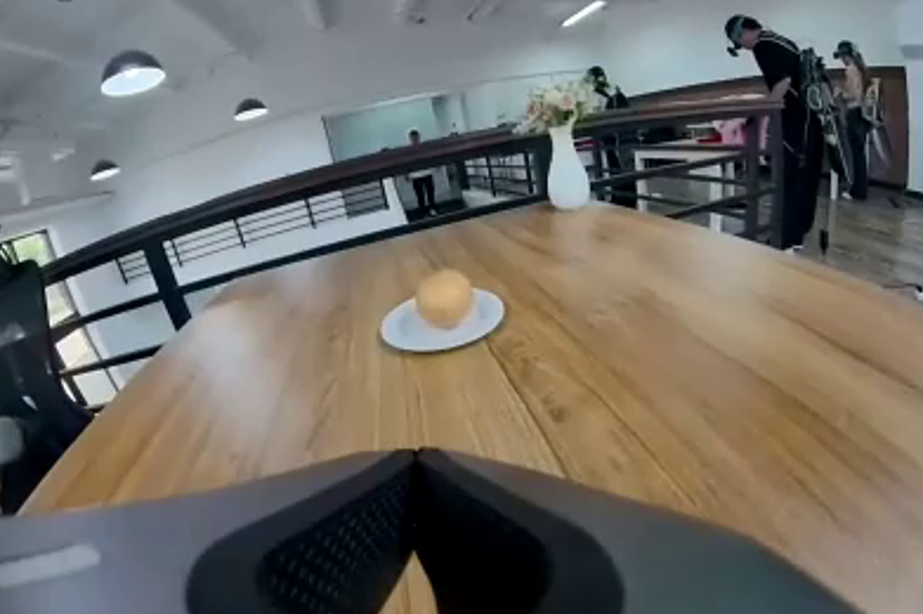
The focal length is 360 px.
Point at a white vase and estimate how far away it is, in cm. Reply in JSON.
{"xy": [567, 178], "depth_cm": 82.8}
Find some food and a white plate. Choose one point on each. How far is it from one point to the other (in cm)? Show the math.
Food: pixel (447, 296), depth ≈ 40.8 cm
White plate: pixel (404, 329), depth ≈ 43.9 cm
Offset across the image ≈ 6.6 cm
Depth offset = 43.9 − 40.8 = 3.1 cm
Straight-line distance = √(offset across the image² + depth offset²) = √(6.6² + 3.1²) = 7.3 cm
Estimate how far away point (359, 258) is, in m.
0.834
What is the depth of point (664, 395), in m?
0.247
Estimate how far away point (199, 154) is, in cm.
540.7
